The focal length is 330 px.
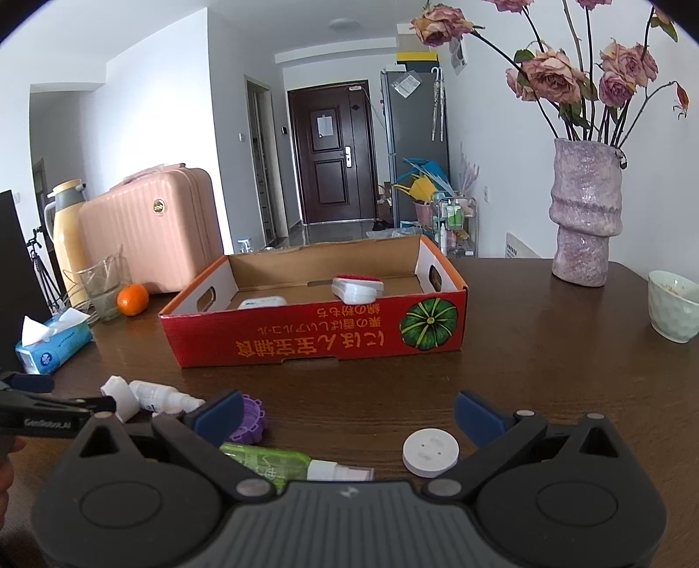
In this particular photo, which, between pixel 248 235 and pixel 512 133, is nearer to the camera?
pixel 512 133

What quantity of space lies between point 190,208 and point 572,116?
2.114ft

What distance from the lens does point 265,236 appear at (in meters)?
3.63

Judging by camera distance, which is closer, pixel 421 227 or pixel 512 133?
pixel 512 133

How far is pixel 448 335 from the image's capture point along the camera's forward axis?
32.2 centimetres

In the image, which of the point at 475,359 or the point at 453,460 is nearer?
the point at 453,460

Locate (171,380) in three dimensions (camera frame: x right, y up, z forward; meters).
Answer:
(-0.206, -0.074, 0.328)

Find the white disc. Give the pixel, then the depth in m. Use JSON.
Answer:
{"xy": [430, 452], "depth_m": 0.211}

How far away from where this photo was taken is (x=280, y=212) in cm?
393.8

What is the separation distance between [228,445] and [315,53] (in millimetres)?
4844

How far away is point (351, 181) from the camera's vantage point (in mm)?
4478

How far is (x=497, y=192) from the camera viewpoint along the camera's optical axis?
147.4cm

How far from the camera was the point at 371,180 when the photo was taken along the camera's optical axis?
14.526 feet

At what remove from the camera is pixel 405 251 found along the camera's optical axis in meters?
0.51

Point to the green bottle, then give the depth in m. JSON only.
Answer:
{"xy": [271, 463], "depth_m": 0.191}

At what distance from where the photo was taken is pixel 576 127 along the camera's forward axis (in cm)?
35.9

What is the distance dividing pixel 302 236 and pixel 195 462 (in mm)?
4280

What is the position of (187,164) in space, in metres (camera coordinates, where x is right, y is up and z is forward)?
(-1.466, 1.354, 2.431)

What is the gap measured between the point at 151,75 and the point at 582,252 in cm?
350.2
